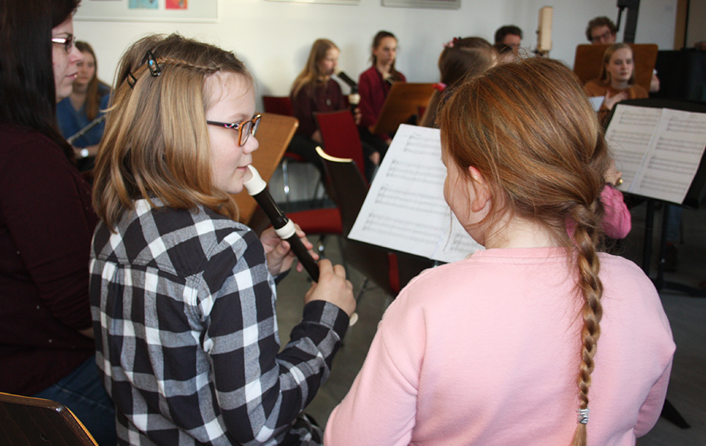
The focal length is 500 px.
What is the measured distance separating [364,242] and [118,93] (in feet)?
2.19

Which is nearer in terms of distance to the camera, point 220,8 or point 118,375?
point 118,375

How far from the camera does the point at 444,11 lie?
15.9 ft

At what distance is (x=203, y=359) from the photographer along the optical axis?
31.0 inches

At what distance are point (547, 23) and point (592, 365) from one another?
3.47 metres

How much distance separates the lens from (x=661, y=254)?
248cm

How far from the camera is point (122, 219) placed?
82 cm

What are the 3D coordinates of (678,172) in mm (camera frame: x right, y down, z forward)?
(1168, -183, 1812)

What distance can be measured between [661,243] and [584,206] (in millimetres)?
2204

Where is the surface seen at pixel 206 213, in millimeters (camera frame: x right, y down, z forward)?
(-234, -16, 804)

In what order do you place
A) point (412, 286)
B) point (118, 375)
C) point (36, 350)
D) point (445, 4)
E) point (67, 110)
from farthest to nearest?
point (445, 4)
point (67, 110)
point (36, 350)
point (118, 375)
point (412, 286)

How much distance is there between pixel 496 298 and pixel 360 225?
746mm

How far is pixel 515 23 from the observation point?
5117mm

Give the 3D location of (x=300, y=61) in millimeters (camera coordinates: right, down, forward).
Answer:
(-454, -1386, 4344)

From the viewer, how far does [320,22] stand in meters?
4.33

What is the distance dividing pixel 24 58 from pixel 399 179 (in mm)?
869

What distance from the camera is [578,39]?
537cm

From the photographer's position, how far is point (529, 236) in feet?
2.09

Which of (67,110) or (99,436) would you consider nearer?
(99,436)

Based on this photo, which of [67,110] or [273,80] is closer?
[67,110]

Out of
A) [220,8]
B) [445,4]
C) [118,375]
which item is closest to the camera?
[118,375]

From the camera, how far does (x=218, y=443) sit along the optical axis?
2.65ft

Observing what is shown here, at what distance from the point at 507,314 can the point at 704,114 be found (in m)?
1.67
